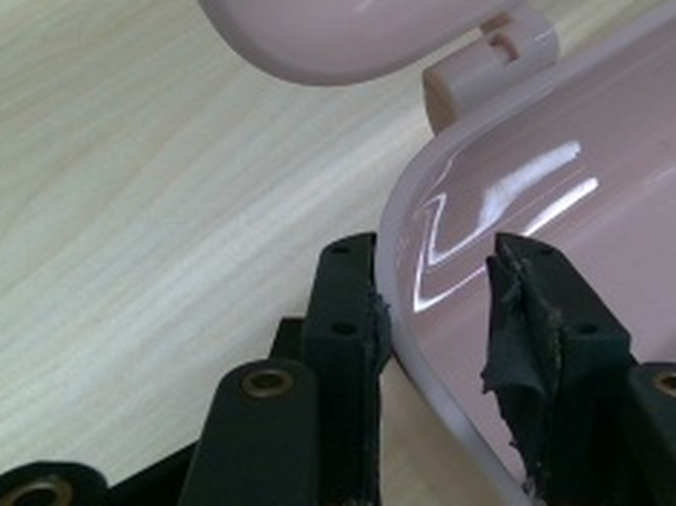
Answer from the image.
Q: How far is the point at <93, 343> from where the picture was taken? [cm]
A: 20.9
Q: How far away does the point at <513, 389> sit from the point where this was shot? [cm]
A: 8.4
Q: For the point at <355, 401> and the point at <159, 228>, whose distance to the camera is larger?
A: point at <159, 228>
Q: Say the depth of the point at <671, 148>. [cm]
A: 22.5
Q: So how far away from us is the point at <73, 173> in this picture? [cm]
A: 23.0
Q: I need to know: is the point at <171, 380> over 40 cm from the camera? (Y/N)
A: N
